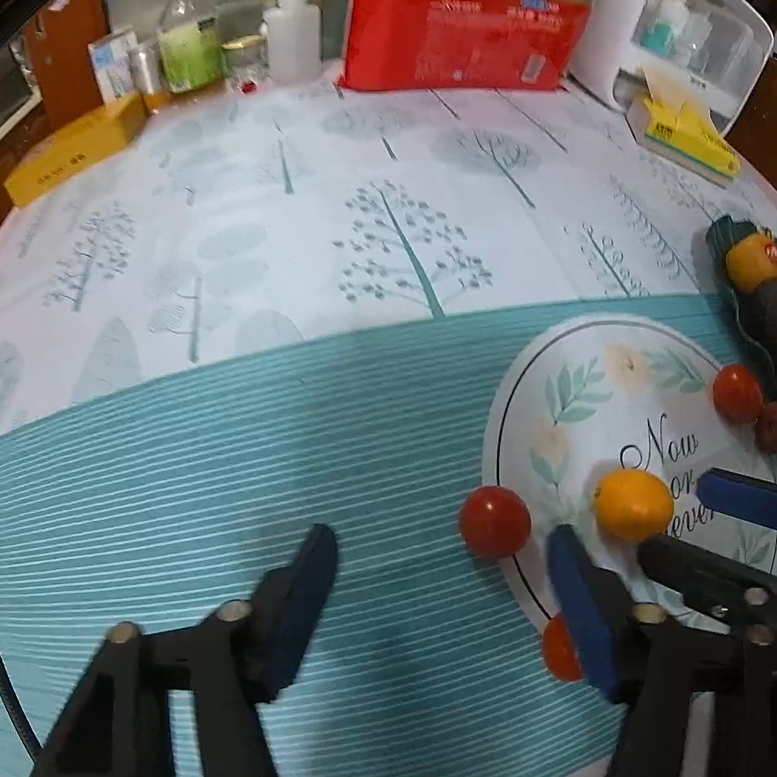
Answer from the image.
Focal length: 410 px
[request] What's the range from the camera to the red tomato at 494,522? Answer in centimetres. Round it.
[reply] 14cm.
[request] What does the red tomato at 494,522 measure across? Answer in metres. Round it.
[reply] 0.03m.
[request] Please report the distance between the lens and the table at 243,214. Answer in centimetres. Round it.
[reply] 22cm.
